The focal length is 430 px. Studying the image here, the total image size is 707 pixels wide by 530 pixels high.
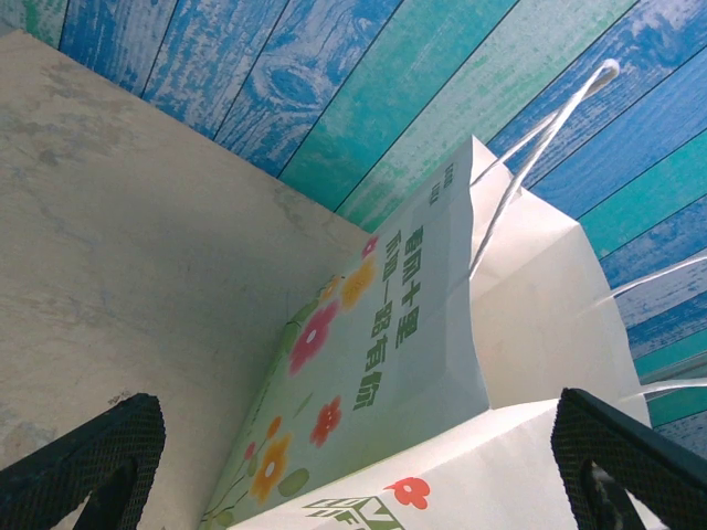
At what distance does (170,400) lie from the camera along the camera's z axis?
33.8 cm

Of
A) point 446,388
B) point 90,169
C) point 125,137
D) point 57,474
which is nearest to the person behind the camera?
point 57,474

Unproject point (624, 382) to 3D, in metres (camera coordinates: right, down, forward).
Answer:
(0.135, 0.059, 0.214)

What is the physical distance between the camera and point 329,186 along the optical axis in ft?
1.97

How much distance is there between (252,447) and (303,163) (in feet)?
1.25

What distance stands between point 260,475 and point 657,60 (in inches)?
22.20

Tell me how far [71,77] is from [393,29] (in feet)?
1.15

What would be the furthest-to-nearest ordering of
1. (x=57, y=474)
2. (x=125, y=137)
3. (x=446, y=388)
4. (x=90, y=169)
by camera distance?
(x=125, y=137)
(x=90, y=169)
(x=446, y=388)
(x=57, y=474)

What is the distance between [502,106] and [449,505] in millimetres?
449

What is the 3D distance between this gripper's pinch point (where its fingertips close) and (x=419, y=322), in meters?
0.11

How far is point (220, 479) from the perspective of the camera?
32.4 centimetres

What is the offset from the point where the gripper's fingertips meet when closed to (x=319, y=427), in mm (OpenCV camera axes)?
(-20, 55, 137)

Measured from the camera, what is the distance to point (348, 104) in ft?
1.71

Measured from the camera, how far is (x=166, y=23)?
1.526ft

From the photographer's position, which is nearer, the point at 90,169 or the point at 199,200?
the point at 90,169

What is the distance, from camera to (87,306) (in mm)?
339

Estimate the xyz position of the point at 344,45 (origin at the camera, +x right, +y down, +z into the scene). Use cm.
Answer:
(-1.3, -24.3, 47.5)

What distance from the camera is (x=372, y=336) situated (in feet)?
0.80

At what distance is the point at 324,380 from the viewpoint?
0.27 m

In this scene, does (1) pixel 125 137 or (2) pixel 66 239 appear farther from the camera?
(1) pixel 125 137

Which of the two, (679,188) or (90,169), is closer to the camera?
(90,169)

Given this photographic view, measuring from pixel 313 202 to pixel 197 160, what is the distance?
159 mm

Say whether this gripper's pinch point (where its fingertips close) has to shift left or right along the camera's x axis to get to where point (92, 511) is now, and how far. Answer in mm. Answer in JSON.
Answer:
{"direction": "left", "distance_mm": 50}

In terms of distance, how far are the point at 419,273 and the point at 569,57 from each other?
1.278 feet

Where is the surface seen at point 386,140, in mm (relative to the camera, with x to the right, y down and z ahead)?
(39, -159, 551)

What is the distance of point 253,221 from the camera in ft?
1.65

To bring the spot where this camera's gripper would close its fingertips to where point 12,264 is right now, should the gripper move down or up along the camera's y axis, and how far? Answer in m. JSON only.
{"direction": "up", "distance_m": 0.034}
